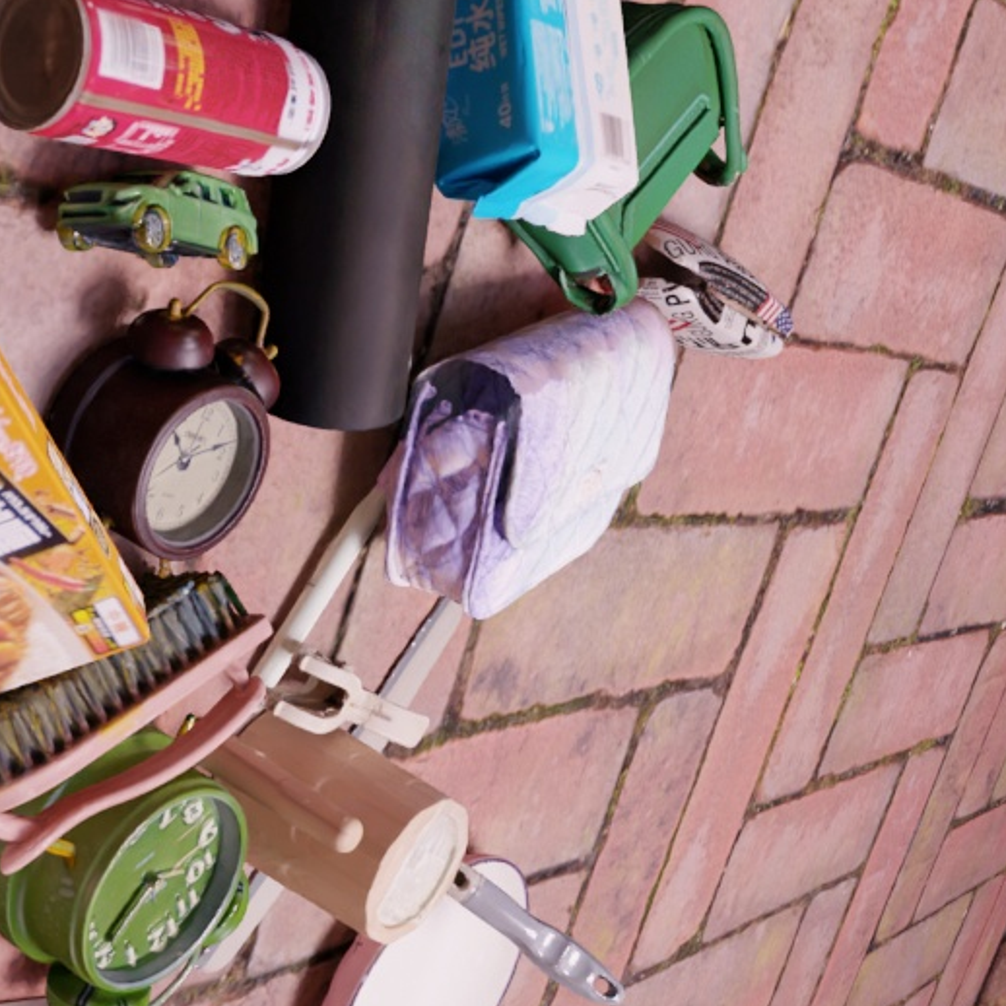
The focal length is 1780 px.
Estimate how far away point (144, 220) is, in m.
0.65
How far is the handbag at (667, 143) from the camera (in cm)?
86.3
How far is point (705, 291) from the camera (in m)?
0.97
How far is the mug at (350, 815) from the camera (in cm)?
86.3
